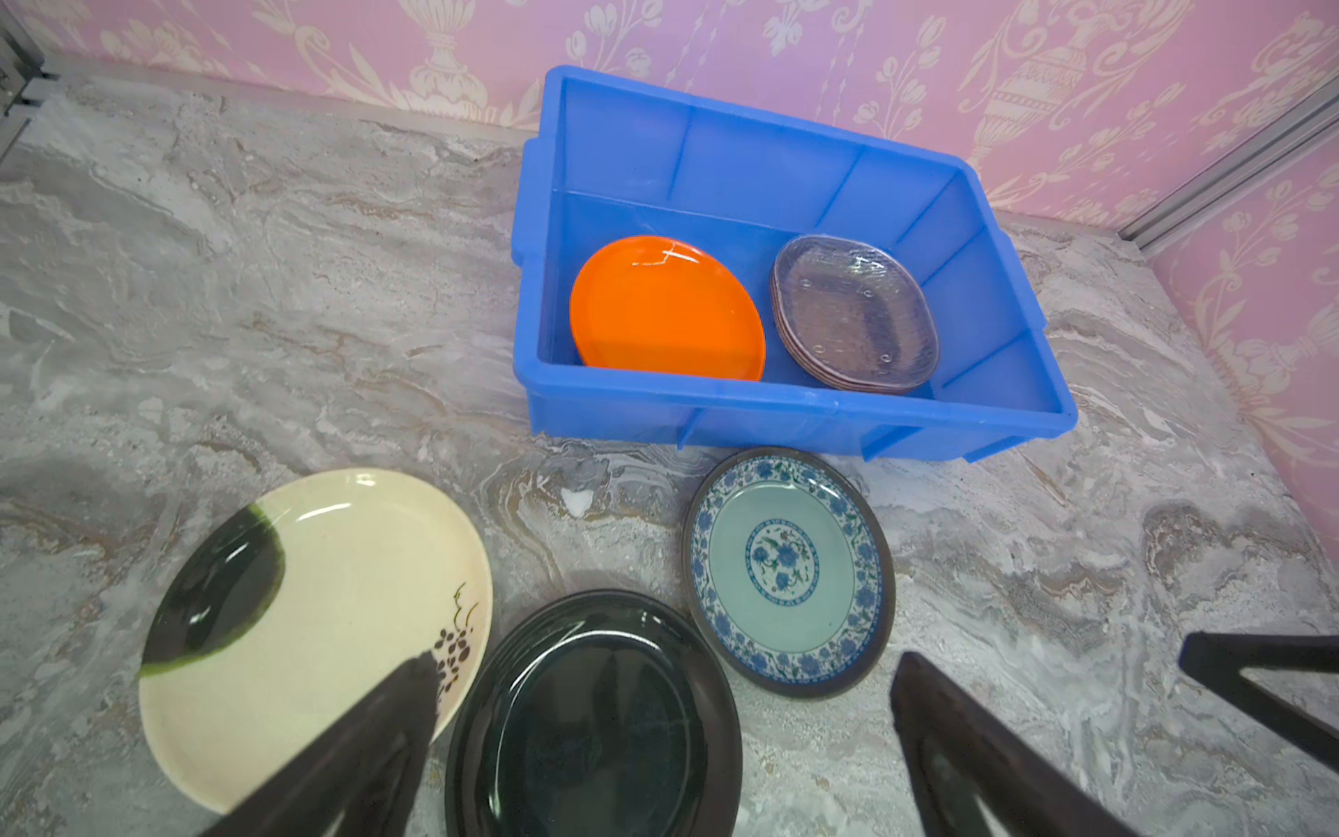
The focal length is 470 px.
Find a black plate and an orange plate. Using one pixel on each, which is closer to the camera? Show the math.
Black plate: pixel (597, 722), depth: about 25.5 cm
Orange plate: pixel (662, 309), depth: about 36.2 cm
Comparison: 25.5 < 36.2
Answer: black plate
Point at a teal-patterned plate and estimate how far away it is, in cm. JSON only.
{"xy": [788, 565], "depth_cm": 32.3}
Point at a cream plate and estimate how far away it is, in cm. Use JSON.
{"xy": [341, 577], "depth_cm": 25.7}
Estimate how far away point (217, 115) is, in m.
0.37
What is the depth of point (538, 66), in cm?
41.4
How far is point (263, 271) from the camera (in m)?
0.32
